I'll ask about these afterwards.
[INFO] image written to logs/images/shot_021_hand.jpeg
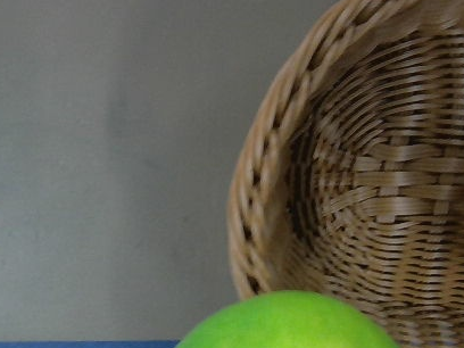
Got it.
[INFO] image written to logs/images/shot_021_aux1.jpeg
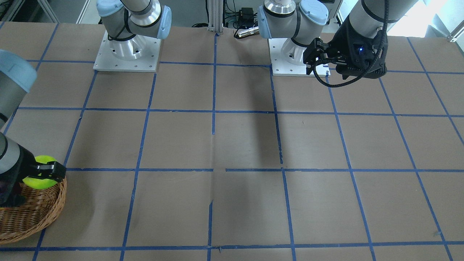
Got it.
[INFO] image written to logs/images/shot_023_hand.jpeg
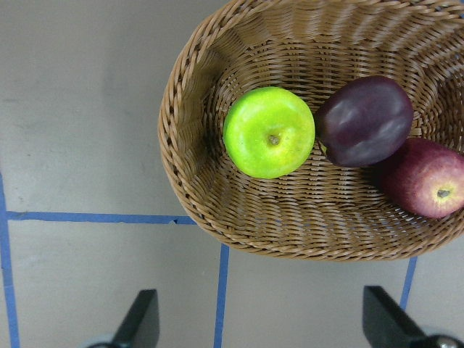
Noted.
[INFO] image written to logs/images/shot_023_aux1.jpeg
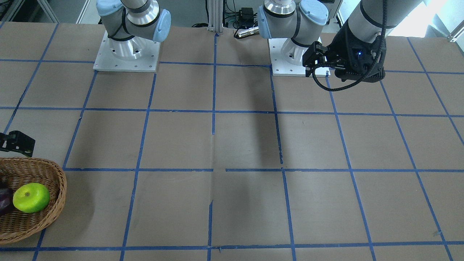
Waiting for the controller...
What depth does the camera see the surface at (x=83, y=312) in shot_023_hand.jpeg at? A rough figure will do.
389 millimeters.
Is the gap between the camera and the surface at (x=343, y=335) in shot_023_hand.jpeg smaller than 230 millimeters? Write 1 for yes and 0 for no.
0
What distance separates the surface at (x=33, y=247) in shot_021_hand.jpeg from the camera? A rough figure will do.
296 millimeters.
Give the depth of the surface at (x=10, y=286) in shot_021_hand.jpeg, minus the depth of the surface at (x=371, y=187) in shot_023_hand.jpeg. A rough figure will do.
-79 millimeters.
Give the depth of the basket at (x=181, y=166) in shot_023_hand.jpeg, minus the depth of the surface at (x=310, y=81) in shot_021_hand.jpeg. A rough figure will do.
67 millimeters.
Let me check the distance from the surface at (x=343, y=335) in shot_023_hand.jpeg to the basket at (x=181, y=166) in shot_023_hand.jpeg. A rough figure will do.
325 millimeters.
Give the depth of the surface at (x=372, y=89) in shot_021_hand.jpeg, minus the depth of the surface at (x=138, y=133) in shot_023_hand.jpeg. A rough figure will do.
-56 millimeters.
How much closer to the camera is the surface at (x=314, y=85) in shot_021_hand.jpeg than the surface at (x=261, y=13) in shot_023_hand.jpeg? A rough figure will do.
50 millimeters.
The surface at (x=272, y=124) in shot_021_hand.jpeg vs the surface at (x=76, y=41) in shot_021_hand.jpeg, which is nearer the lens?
The surface at (x=272, y=124) in shot_021_hand.jpeg.
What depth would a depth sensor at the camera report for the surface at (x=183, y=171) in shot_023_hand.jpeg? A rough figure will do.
291 millimeters.
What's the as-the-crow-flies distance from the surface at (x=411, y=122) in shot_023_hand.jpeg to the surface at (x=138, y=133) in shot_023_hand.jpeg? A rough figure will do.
255 millimeters.
